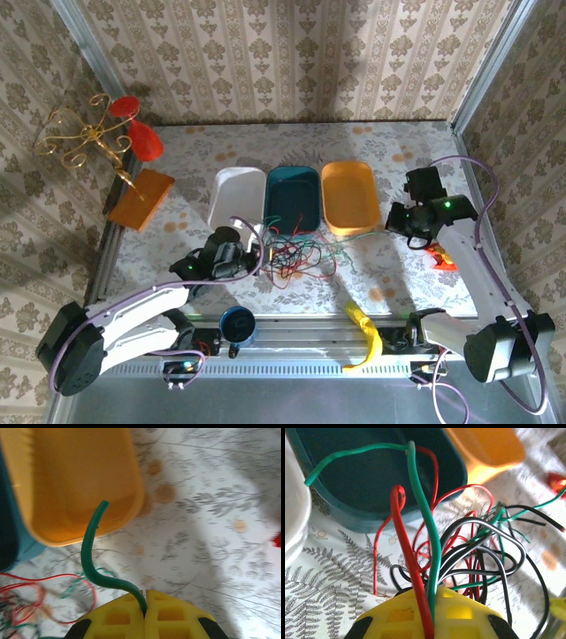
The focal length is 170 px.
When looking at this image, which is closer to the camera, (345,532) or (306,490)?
(306,490)

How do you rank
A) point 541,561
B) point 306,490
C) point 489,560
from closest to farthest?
1. point 306,490
2. point 489,560
3. point 541,561

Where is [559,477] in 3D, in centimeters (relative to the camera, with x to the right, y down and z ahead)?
(32.1, -13.5, 40.9)

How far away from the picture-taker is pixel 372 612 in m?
0.068

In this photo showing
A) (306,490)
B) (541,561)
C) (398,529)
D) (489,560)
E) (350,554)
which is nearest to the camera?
(398,529)

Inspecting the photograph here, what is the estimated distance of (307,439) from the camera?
0.670ft

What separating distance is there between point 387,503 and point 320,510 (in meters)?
0.074

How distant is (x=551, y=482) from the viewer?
0.417 m

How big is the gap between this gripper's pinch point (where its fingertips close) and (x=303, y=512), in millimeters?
99

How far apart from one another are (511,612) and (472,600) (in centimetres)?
21.1

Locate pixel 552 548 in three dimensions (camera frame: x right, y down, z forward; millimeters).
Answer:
(247, 28, 333)

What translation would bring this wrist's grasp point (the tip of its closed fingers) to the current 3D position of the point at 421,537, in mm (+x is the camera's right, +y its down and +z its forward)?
(-9, -30, 128)

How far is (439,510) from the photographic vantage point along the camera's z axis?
0.250 metres

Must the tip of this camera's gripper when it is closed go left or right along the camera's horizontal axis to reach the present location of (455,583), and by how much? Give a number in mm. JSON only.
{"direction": "right", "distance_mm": 33}

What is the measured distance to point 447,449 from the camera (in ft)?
0.706

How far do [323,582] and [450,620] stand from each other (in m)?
0.145

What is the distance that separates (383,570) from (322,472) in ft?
0.439

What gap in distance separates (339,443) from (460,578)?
0.774 ft

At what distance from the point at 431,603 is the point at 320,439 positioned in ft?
0.805

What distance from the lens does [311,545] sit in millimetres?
166

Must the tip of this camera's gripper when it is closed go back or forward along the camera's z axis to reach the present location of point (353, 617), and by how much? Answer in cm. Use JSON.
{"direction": "forward", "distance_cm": 6.5}

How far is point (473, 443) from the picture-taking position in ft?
1.153

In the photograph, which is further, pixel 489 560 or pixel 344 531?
pixel 489 560

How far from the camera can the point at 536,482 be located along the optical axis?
0.410 metres

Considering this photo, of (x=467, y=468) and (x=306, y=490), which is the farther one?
(x=467, y=468)

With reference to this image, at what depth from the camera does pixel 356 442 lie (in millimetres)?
232

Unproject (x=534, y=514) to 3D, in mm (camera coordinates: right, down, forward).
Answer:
(223, -40, 353)
